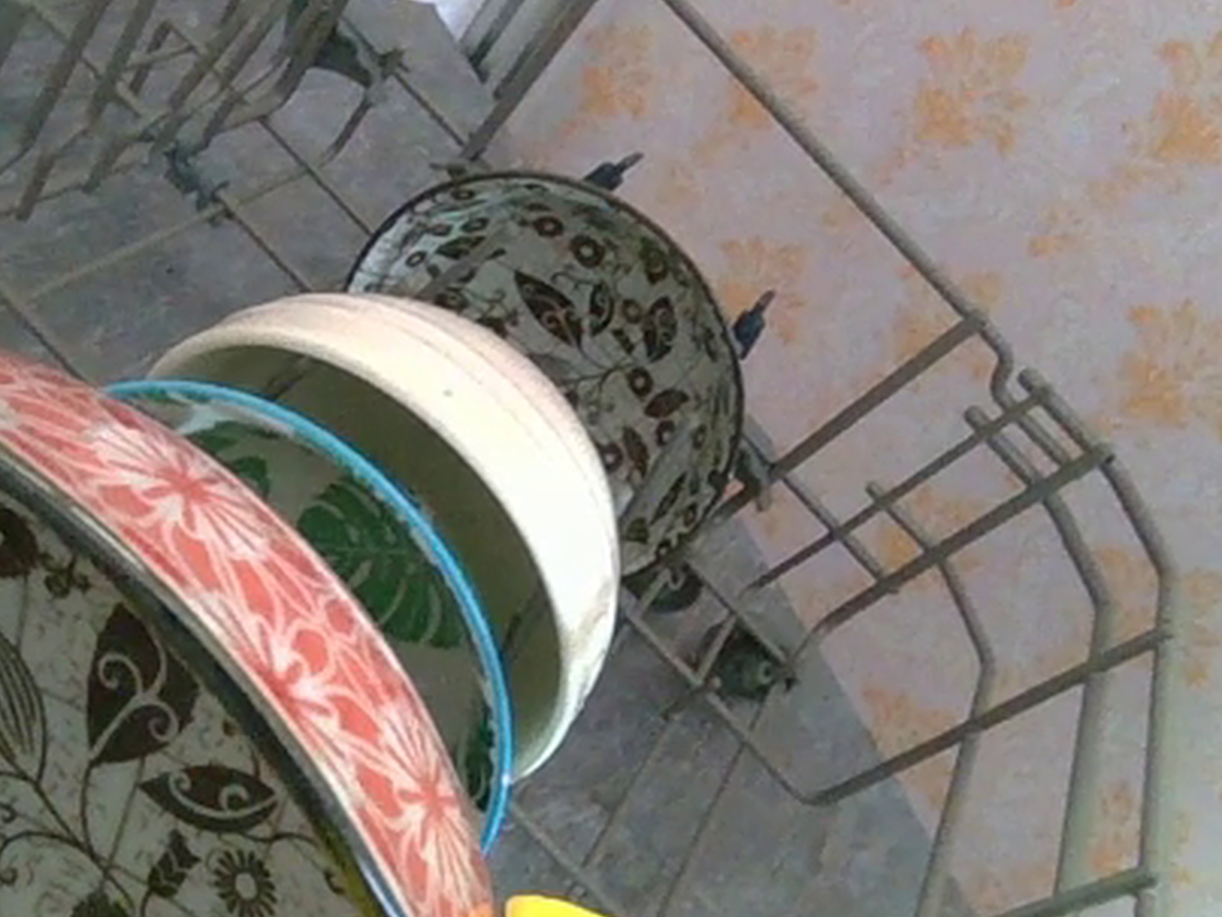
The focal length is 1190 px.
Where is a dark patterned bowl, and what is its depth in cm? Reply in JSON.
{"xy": [536, 255], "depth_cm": 34.2}
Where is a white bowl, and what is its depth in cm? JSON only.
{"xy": [437, 397], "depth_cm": 21.5}
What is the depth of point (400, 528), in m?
0.209
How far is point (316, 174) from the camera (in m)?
0.462
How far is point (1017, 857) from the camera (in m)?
0.500
